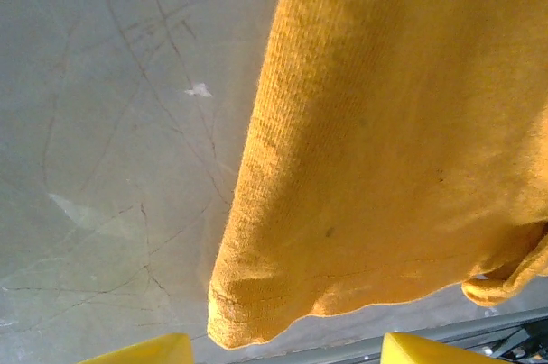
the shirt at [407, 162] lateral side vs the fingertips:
right
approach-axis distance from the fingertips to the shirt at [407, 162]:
2 centimetres
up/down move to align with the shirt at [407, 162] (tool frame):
up 5 centimetres
